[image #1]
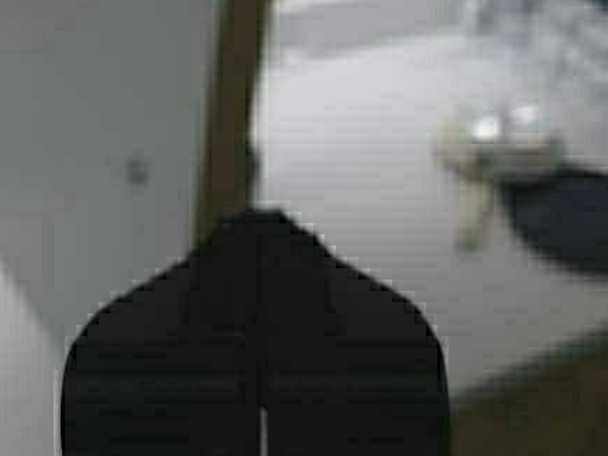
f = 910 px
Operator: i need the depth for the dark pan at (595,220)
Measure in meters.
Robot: ~1.008 m
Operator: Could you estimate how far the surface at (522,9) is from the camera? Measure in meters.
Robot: ~1.277 m
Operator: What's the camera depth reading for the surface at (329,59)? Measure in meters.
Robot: ~1.286 m
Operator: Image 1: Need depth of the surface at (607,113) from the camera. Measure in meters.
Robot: ~1.190 m
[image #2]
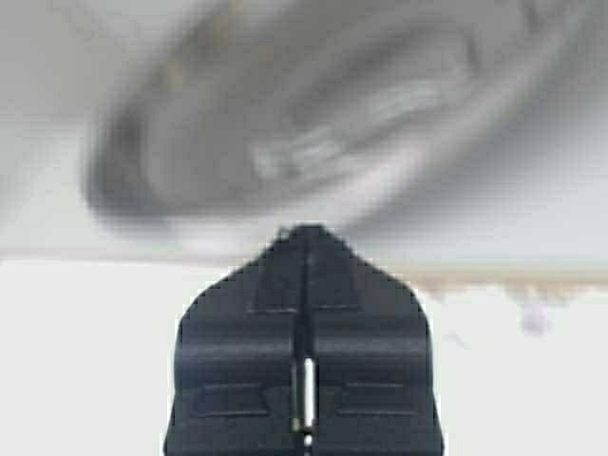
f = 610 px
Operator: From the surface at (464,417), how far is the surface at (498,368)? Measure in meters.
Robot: ~0.051 m
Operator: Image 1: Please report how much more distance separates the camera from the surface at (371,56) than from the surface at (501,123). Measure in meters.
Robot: ~0.227 m
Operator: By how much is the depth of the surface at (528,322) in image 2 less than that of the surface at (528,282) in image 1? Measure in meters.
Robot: 0.421 m
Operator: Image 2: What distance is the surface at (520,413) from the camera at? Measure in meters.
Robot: ~0.485 m
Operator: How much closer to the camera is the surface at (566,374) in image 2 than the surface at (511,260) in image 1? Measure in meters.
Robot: 0.484 m
